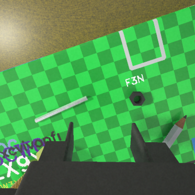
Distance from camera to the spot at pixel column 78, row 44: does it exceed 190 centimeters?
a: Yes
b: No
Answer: b: No
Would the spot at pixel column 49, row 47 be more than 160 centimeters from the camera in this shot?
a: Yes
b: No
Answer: b: No
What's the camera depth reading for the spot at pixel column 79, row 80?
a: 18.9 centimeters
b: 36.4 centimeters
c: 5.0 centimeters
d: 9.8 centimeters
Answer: a: 18.9 centimeters
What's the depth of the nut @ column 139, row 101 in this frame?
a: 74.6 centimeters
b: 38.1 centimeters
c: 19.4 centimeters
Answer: c: 19.4 centimeters
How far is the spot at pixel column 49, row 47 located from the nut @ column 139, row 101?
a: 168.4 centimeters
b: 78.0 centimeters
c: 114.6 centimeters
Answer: b: 78.0 centimeters
